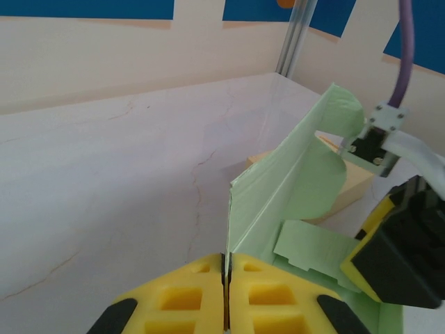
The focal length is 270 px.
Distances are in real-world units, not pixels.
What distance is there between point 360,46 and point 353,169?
44.8 centimetres

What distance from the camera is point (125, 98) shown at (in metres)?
0.498

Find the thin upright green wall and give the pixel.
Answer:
(278, 188)

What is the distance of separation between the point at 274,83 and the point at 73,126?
49.1 cm

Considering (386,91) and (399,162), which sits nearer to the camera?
(399,162)

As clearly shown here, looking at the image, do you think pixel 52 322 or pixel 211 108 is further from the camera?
pixel 211 108

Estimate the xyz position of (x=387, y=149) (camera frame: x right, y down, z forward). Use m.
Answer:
(0.113, -0.012, 0.187)

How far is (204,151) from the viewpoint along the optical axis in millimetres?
411

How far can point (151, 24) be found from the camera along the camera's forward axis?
48.0 centimetres

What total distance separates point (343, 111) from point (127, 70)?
41.7 centimetres

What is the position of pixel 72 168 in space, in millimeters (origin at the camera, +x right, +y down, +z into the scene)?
(-185, 3, 332)

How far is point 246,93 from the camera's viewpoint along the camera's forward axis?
2.018ft

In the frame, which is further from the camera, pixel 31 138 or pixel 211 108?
pixel 211 108

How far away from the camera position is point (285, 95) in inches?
25.73

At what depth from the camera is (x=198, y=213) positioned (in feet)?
1.026

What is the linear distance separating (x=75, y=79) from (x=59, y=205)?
25.0 centimetres

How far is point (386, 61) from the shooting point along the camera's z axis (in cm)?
63.2

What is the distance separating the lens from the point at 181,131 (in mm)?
443
